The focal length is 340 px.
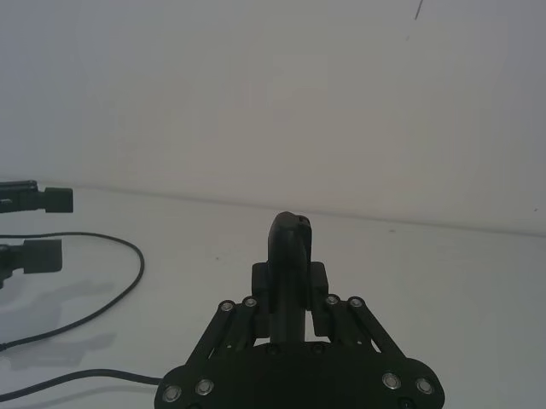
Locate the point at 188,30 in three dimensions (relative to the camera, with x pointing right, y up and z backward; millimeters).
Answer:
(-130, 269, -516)

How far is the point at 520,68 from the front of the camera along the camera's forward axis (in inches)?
17.61

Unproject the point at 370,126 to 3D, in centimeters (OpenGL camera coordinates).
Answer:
(14.9, 11.9, -51.4)

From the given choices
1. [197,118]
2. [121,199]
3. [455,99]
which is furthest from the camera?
[121,199]

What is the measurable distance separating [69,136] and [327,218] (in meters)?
0.52

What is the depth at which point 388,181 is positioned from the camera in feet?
1.79

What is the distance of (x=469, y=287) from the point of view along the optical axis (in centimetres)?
41.3

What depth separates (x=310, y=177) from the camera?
0.57 meters

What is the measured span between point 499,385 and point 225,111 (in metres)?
0.49

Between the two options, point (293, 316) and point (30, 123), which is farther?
point (30, 123)

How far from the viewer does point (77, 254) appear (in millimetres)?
466

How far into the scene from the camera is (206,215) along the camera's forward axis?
57.8 cm

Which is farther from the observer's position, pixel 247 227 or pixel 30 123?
pixel 30 123

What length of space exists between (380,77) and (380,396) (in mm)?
473

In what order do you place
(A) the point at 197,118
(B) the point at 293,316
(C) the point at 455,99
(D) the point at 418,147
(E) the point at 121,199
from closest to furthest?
(B) the point at 293,316 < (C) the point at 455,99 < (D) the point at 418,147 < (A) the point at 197,118 < (E) the point at 121,199

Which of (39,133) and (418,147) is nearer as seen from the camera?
(418,147)

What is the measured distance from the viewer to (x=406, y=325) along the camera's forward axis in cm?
35.6

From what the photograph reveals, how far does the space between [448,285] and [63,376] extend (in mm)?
424

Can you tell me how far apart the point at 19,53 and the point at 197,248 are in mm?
502

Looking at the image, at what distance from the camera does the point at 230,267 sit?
1.459 feet

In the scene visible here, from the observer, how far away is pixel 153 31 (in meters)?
0.53

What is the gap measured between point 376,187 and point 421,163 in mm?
77

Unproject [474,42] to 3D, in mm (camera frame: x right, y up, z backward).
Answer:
(269, 216, -444)
